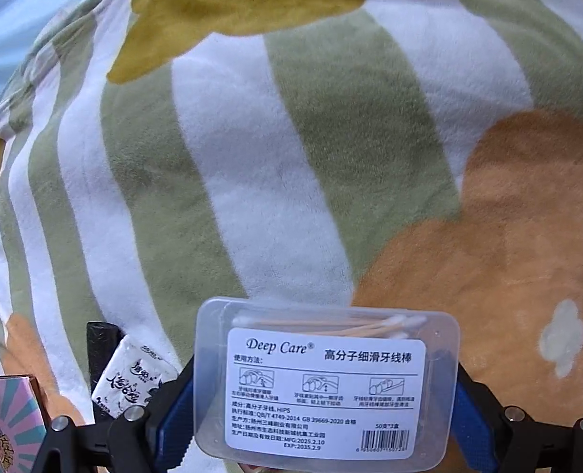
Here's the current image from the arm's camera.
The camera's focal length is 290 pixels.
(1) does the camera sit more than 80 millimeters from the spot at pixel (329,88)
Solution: Yes.
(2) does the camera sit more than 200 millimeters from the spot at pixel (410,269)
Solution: No.
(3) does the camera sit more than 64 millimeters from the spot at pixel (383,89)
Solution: Yes.
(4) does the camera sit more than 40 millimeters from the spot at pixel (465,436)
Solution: Yes.
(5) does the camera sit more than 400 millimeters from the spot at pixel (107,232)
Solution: No.
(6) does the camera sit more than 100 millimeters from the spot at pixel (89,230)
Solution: Yes.
